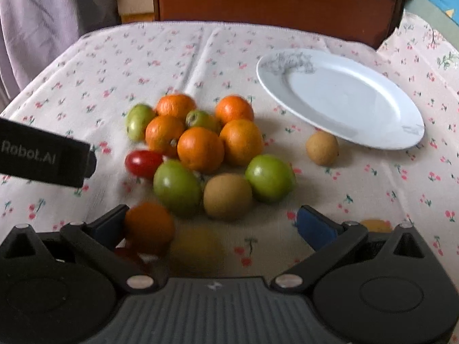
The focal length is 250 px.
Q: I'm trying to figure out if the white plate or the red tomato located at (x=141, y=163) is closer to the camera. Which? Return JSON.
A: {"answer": "red tomato"}
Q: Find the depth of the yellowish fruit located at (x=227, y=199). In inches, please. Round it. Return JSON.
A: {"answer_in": 6}
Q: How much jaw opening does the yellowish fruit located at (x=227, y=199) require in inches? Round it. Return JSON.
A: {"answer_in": 1}
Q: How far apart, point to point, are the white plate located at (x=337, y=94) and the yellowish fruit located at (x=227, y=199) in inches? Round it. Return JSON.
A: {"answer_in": 8}
